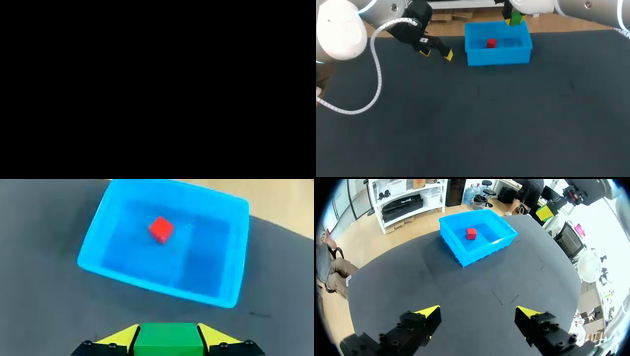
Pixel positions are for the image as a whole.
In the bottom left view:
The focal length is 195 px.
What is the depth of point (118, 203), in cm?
32.9
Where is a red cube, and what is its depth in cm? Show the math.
Position in the image: (161, 228)
Edge pixels: (153, 238), (169, 221)
Apparent span = √((169 − 153)² + (238 − 221)²) = 23 px
True span ≈ 3.7 cm
Depth = focal length × true span ÷ apparent span = 195 × 3.7 ÷ 23 = 31.4 cm
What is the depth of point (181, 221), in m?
0.344
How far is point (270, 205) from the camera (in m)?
1.225
